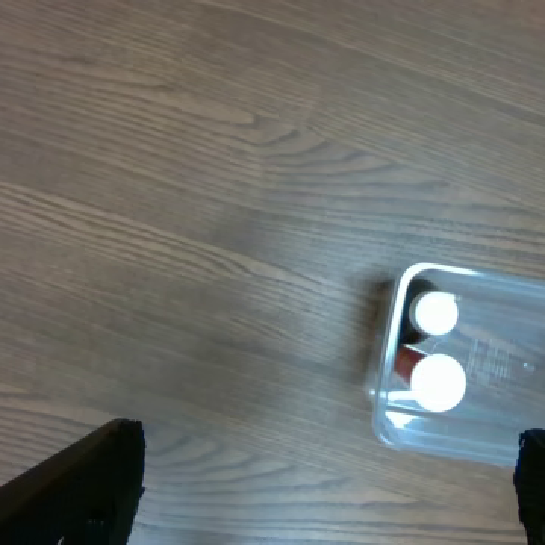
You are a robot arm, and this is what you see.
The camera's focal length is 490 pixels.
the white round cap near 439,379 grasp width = 3.4 centimetres.
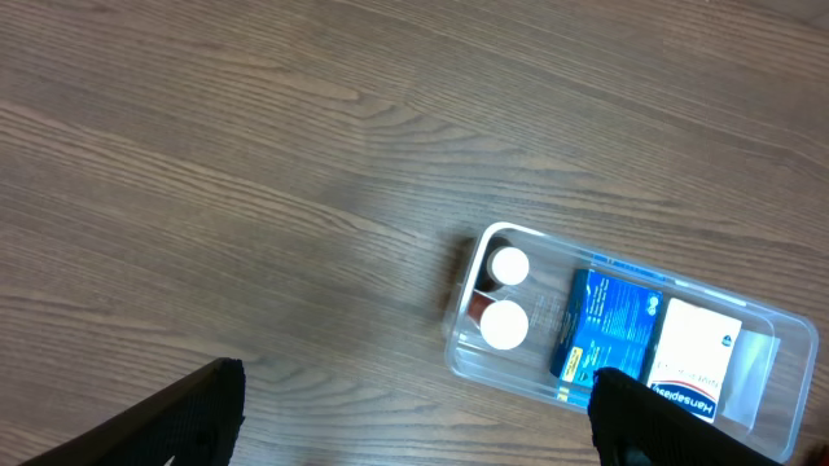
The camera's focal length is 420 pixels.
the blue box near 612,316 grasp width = 8.2 centimetres.
